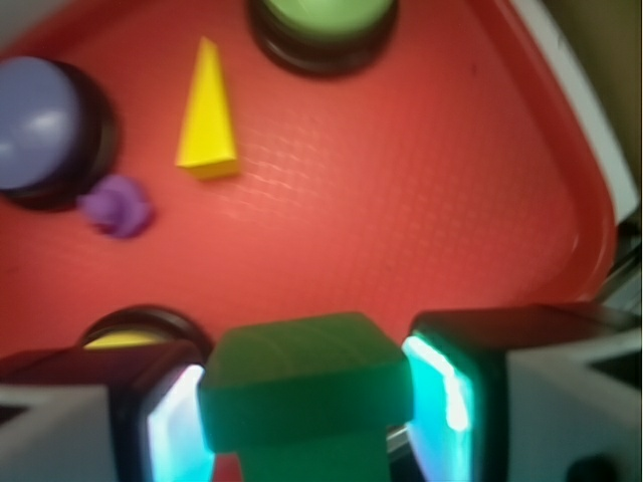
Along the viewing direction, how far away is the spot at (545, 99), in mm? 189 mm or so.
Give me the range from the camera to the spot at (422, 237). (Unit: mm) It's 197 mm away.
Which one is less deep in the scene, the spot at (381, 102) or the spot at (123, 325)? The spot at (123, 325) is closer.
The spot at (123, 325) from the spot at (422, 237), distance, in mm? Around 173 mm.
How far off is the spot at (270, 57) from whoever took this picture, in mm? About 189 mm.
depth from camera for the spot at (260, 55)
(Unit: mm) The depth is 191 mm.
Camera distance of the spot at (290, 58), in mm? It's 184 mm away.
